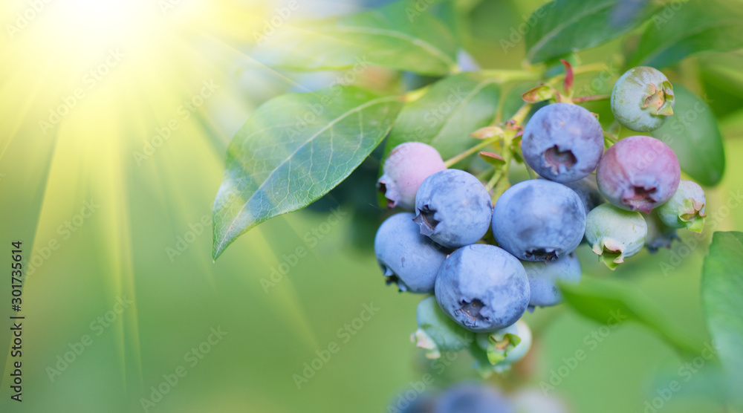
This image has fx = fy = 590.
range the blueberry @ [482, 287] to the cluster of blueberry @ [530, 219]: 0.5 inches
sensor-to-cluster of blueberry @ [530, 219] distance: 3.6 inches
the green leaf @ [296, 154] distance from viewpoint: 4.3 inches
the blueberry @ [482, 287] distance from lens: 3.6 inches
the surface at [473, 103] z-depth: 4.7 inches
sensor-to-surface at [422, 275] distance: 4.0 inches
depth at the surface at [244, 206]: 4.0 inches
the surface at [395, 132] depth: 4.6 inches
